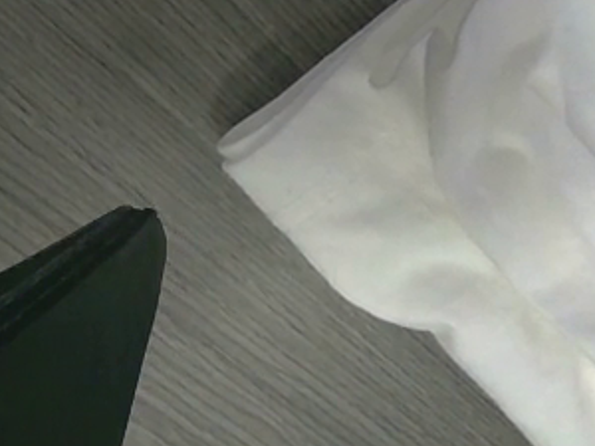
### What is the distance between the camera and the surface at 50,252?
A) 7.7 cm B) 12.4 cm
B)

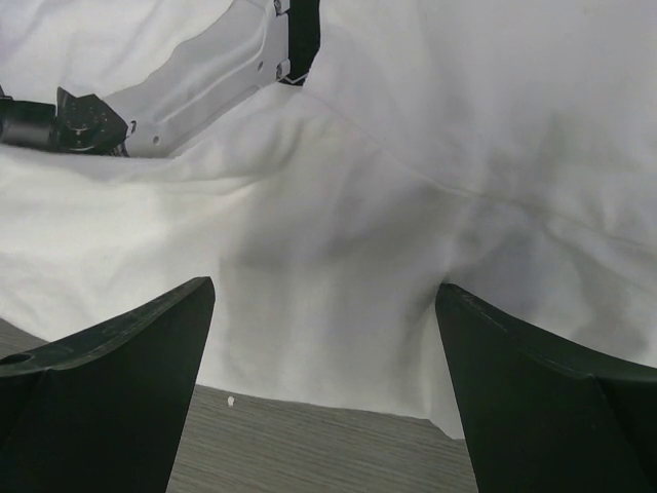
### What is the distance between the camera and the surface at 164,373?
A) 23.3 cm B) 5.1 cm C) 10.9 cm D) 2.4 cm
C)

